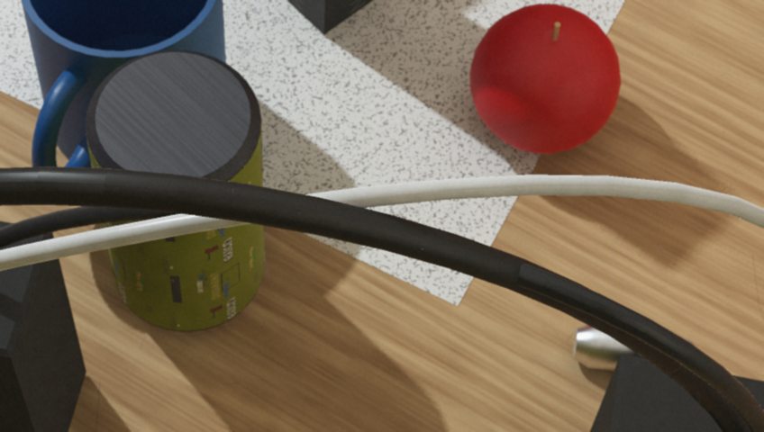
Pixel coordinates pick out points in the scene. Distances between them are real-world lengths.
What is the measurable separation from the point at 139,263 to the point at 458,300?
0.146 metres

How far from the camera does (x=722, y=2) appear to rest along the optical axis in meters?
0.839

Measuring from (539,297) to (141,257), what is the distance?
258 millimetres

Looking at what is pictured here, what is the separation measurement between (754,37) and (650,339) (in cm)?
40.4

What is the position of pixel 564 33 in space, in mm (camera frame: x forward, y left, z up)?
(748, -79, 79)

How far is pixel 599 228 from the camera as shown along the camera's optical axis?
77.3 centimetres

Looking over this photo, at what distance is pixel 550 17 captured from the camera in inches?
29.66

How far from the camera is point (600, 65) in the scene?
2.455 feet

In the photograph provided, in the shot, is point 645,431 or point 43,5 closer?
point 645,431

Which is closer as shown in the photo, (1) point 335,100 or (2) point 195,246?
(2) point 195,246

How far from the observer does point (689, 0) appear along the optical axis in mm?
838

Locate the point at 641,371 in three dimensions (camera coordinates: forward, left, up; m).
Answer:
(0.632, -0.095, -0.057)

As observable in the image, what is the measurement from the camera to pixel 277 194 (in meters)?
0.413

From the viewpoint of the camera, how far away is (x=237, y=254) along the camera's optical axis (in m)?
0.693

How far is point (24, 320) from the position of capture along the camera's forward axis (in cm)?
60.3

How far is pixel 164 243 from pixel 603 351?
191mm

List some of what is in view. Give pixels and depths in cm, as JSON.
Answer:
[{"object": "can", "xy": [191, 138], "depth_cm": 64.2}]

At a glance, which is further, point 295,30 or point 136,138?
point 295,30
